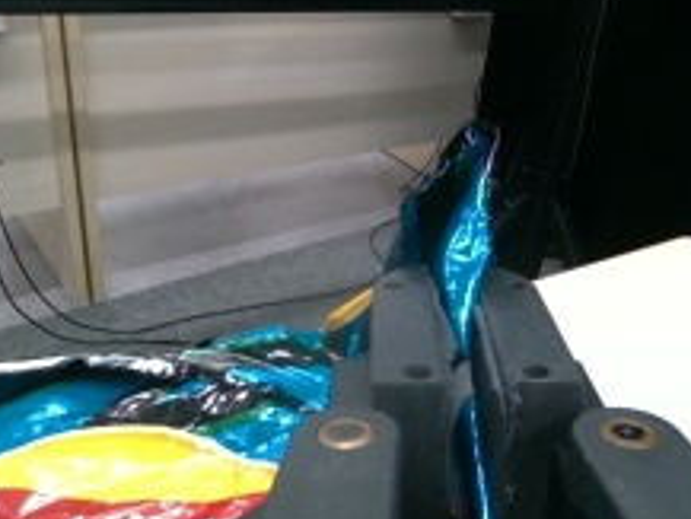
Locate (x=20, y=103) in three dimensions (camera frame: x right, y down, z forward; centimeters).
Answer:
(-56.3, -27.1, 123.9)

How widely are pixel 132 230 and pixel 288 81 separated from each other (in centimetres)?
49.8

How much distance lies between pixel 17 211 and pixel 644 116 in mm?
1309

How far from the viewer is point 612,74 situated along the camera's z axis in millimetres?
1441

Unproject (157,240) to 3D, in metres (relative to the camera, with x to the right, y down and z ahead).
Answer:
(-0.442, -0.045, 1.667)

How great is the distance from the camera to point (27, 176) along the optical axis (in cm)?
130.4

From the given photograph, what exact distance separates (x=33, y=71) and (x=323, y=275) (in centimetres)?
78.5

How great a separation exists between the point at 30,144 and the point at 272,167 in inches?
21.60

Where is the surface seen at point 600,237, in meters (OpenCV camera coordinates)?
(0.626, -0.055, 1.666)

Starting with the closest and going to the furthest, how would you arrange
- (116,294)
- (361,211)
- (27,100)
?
(27,100) < (116,294) < (361,211)

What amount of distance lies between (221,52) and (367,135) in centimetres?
48.4

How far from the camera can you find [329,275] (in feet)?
5.686

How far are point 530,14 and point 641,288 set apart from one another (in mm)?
949

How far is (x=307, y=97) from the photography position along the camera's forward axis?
1.618 m

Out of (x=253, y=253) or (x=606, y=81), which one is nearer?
(x=606, y=81)

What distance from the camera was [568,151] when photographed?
1.511m

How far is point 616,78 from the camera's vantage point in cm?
144.7

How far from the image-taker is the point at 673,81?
1439 millimetres

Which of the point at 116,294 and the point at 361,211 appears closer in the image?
the point at 116,294

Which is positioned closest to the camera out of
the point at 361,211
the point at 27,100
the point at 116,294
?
the point at 27,100

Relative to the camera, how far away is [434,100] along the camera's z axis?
1877 millimetres

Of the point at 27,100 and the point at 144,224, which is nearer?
the point at 27,100

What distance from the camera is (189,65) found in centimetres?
140.7
